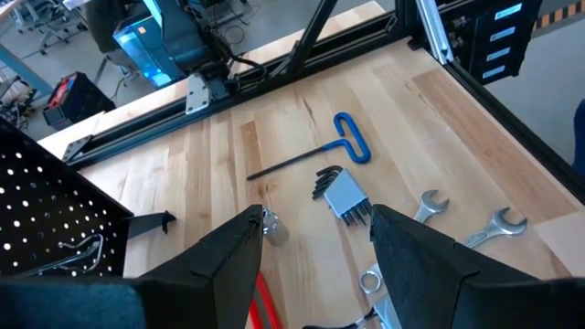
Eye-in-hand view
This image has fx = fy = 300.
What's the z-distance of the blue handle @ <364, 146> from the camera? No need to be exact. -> Looks like 41cm.
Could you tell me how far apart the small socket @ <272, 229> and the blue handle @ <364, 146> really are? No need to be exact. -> approx 17cm
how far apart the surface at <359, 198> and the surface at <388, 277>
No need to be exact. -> It's about 26cm.
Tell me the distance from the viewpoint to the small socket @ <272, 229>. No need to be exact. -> Approximately 35cm.
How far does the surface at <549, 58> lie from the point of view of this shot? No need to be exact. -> Roughly 136cm from the viewpoint.
